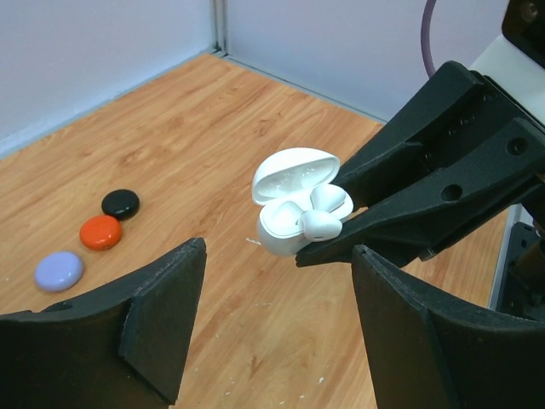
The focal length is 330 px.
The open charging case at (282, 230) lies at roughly 6 inches from the camera.
